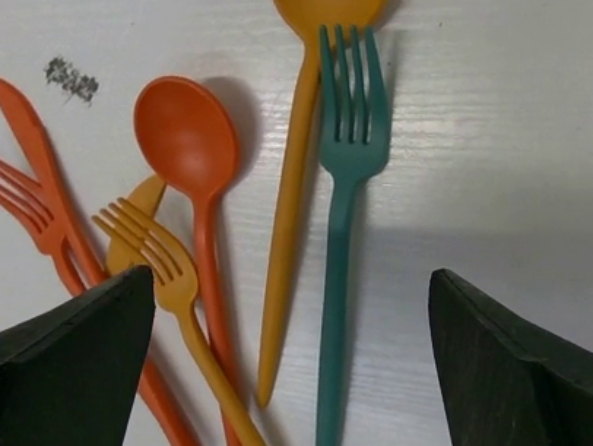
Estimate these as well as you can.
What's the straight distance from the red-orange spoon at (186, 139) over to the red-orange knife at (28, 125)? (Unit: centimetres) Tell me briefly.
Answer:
8.8cm or so.
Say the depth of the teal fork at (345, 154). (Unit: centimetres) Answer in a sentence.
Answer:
The depth is 18.3cm.
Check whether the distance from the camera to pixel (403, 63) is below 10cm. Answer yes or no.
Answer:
no
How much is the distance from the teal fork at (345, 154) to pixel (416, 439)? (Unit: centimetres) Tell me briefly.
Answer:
9.8cm
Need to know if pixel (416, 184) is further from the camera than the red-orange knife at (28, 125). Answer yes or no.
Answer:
no
